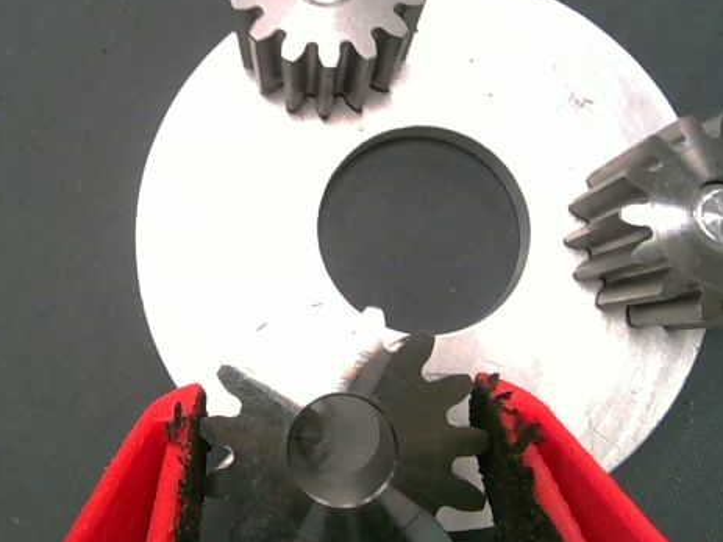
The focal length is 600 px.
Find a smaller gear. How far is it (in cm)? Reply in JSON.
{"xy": [681, 214], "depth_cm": 11.7}
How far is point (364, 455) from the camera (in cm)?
8.8
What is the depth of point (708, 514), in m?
0.139
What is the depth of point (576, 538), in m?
0.066
